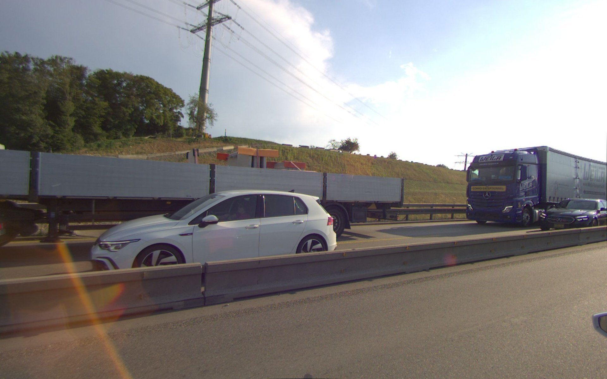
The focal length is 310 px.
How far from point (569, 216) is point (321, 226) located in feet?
44.0

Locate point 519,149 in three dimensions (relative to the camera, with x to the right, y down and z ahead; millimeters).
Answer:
(10625, -2011, 15494)

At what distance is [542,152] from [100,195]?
64.2 feet

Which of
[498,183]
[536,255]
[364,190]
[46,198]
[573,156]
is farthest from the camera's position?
[573,156]

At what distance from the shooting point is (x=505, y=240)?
26.0 ft

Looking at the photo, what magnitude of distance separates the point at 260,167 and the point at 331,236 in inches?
123

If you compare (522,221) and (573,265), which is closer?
(573,265)

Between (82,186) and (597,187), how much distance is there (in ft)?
94.0

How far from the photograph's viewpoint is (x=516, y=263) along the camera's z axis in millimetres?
6712

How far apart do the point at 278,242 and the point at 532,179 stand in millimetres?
16068

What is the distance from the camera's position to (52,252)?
6662 millimetres

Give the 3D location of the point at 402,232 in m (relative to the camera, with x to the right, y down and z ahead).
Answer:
(3.50, 1.41, 11.27)

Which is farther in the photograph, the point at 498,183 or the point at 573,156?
the point at 573,156

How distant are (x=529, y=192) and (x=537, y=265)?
1137 centimetres

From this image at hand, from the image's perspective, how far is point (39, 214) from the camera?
7.29 meters

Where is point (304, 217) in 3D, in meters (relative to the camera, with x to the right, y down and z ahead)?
(-0.03, 0.46, 5.86)

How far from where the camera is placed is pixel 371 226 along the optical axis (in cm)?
1287

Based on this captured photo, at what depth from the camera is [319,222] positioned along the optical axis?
5.99 metres

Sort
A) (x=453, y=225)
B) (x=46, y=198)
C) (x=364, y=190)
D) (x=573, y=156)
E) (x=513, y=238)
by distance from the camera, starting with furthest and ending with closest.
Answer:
1. (x=573, y=156)
2. (x=453, y=225)
3. (x=364, y=190)
4. (x=513, y=238)
5. (x=46, y=198)

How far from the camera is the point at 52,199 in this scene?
6.43 meters

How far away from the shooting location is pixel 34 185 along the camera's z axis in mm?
5946

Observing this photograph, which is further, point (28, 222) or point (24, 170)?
point (28, 222)

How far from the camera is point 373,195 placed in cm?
1045
